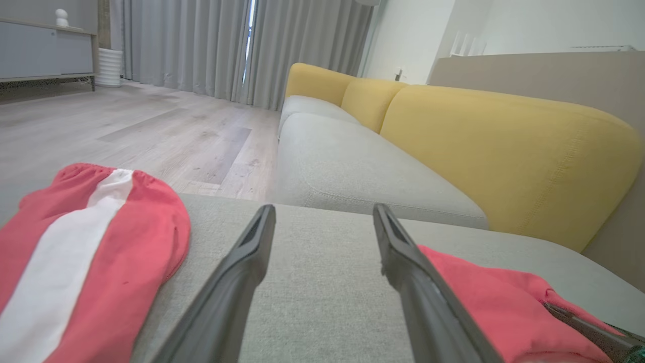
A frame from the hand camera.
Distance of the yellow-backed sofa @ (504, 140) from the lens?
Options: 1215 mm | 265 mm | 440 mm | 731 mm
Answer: 731 mm
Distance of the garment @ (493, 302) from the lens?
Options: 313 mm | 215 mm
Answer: 215 mm
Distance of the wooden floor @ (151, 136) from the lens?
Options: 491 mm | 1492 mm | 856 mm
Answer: 1492 mm
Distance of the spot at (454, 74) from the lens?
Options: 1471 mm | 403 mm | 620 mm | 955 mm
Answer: 1471 mm
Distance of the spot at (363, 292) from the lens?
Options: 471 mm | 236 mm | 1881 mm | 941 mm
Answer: 236 mm
